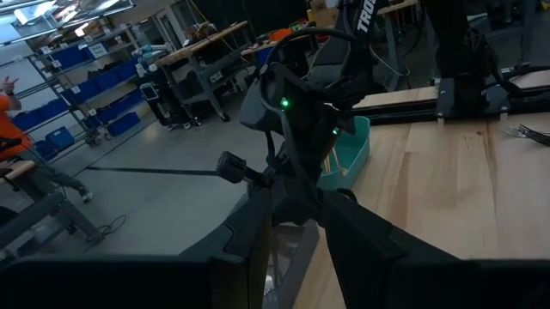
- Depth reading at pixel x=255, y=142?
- Close to 9.6 ft.
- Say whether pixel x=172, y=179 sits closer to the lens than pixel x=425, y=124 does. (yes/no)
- no
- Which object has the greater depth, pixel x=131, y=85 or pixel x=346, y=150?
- pixel x=131, y=85
